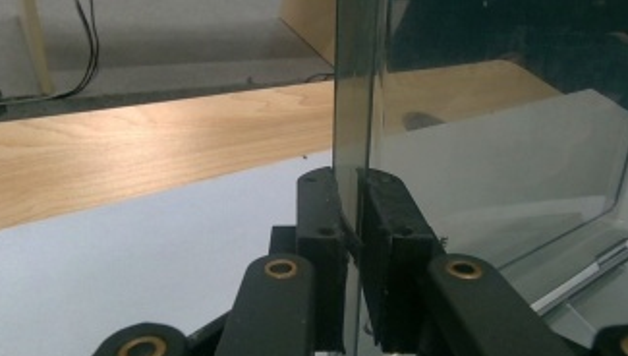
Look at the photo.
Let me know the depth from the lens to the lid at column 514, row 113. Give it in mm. 173
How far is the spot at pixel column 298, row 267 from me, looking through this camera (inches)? 2.9
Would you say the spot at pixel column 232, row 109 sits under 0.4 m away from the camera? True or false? True.
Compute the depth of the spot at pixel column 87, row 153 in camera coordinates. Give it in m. 0.236
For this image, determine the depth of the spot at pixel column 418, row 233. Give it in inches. 3.1
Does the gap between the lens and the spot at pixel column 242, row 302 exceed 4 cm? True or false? True.
